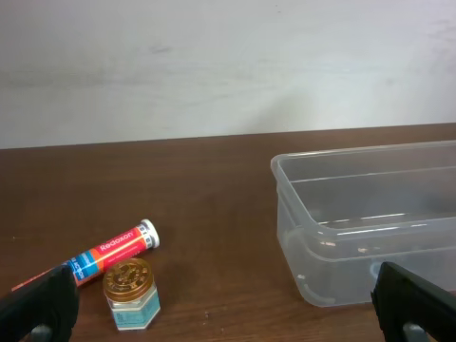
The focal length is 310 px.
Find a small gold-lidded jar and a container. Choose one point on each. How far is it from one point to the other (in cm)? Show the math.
Small gold-lidded jar: at (129, 288), depth ≈ 25.5 cm
Container: at (381, 204), depth ≈ 37.8 cm
Offset in the image plane ≈ 27.6 cm
Depth offset = 37.8 − 25.5 = 12.3 cm
Distance = √(offset in the image plane² + depth offset²) = √(27.6² + 12.3²) = 30.2 cm
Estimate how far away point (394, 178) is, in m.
0.361
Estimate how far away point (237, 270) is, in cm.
32.2
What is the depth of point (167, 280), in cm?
31.1
